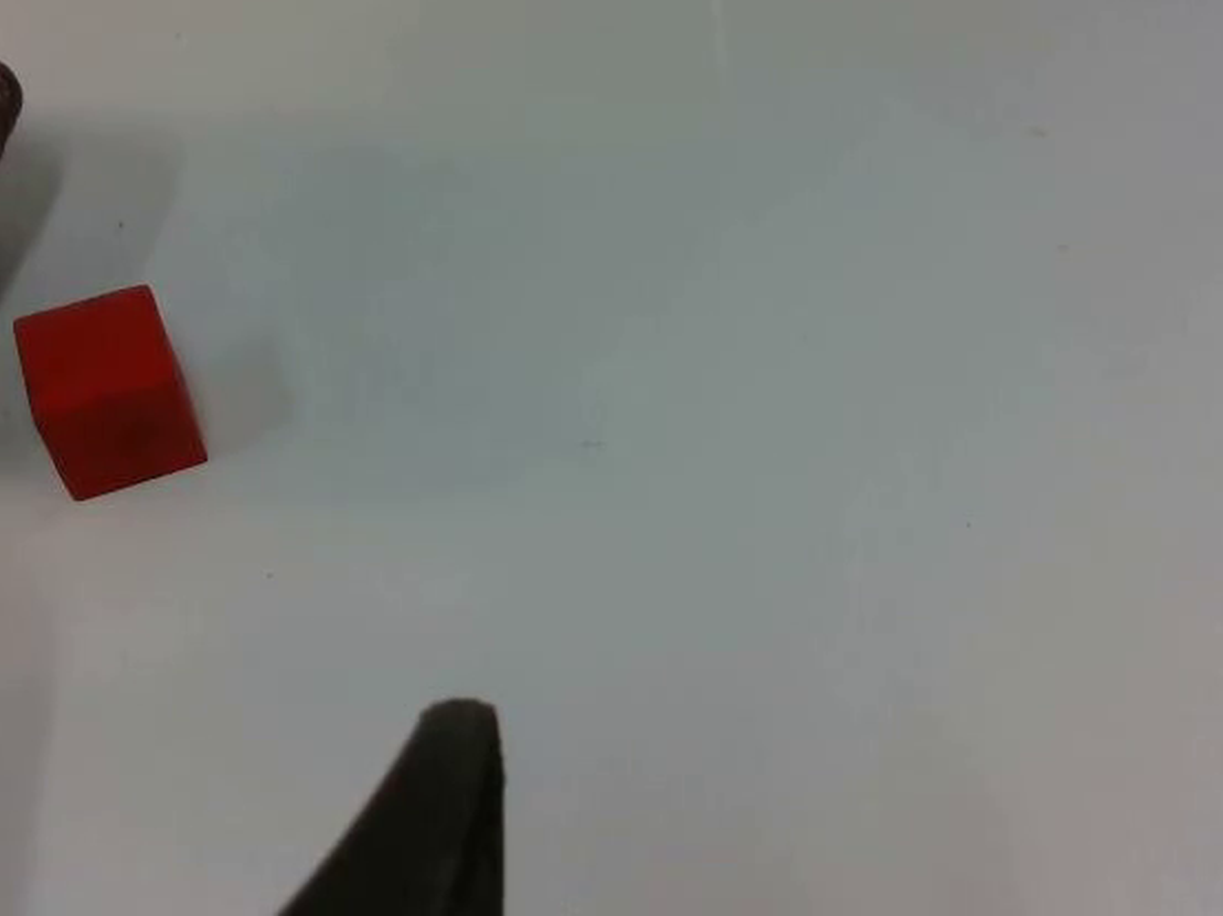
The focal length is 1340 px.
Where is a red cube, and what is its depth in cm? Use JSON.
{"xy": [111, 393], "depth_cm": 45.5}
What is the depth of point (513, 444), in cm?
49.6
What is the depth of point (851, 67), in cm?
63.9
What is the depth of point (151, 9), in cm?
68.4
